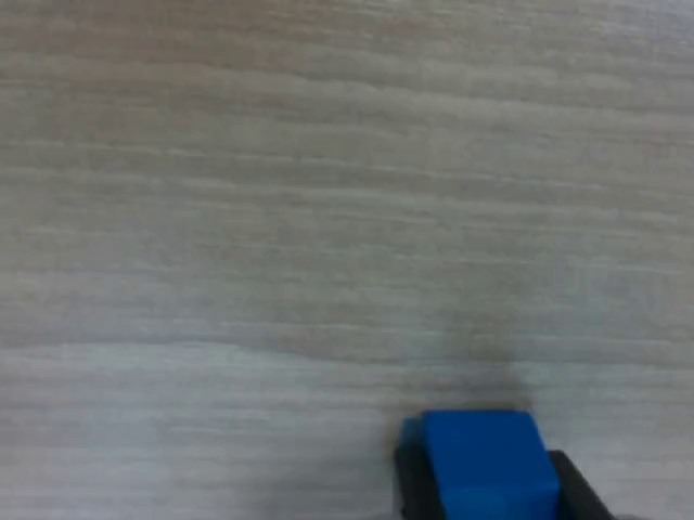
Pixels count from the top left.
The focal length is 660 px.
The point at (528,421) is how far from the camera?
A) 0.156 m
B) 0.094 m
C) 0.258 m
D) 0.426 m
A
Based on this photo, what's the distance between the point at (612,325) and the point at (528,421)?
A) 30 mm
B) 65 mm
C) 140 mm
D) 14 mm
A
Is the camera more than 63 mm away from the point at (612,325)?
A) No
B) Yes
B
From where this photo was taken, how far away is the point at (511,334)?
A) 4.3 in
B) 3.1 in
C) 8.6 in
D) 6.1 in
D
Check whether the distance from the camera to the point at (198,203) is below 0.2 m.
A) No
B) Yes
B
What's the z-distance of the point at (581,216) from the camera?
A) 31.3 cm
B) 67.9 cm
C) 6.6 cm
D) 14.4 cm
D
